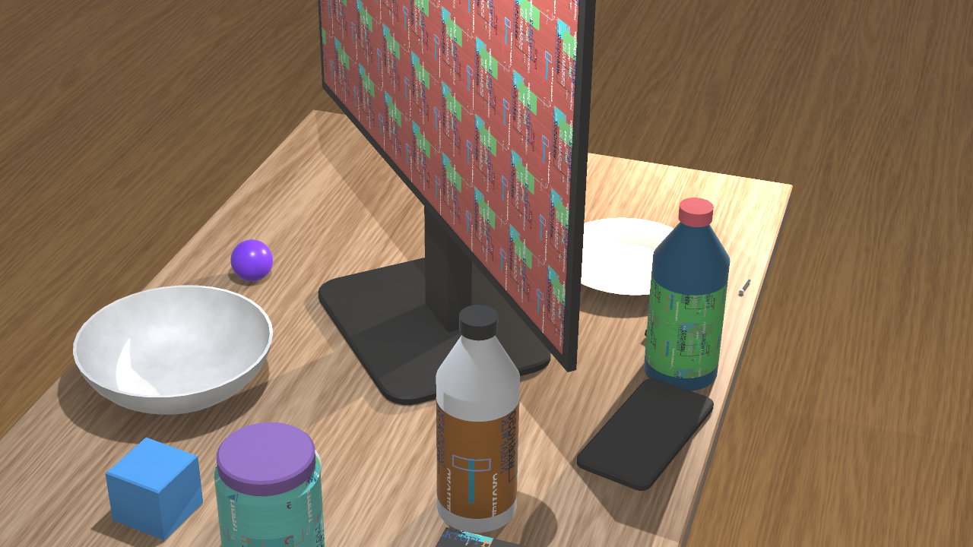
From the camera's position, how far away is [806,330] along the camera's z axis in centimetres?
315.7

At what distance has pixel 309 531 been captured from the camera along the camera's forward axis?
1174 mm

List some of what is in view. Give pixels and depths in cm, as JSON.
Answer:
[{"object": "ball", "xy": [251, 260], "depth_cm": 153.4}, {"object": "bowl", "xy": [173, 348], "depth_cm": 145.0}]

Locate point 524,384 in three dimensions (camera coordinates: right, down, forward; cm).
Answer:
(3.6, 10.3, 141.6)

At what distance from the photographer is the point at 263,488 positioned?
44.70 inches

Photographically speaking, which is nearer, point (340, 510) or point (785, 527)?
point (340, 510)

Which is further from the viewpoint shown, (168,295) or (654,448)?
(168,295)

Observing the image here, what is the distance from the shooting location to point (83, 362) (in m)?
1.376

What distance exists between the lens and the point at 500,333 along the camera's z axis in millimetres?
1469

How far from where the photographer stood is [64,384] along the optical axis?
140.9cm

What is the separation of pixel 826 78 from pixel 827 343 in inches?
51.02

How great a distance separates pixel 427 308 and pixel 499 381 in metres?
0.339

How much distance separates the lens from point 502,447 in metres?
1.205

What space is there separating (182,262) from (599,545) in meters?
0.590

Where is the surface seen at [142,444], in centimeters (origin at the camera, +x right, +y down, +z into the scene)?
(-28.2, 14.0, 125.3)

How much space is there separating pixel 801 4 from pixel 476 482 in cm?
370.1

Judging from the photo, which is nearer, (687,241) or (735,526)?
(687,241)

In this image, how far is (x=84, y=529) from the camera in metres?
1.242
